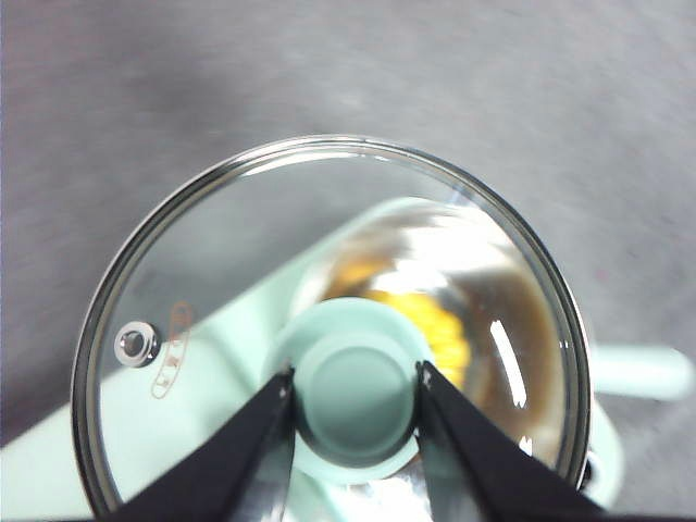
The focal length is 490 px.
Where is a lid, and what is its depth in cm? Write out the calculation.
Position in the image: (337, 258)
Opposite edges: (84, 328), (581, 328)
Size in the image = 581 - 84 = 497 px
Actual size ≈ 15.5 cm
Distance = focal length · actual size / size in the image = 490 · 15.5 / 497 = 15.3 cm
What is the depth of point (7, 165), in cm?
36.2
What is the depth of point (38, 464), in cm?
25.1
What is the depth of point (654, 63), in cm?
48.7
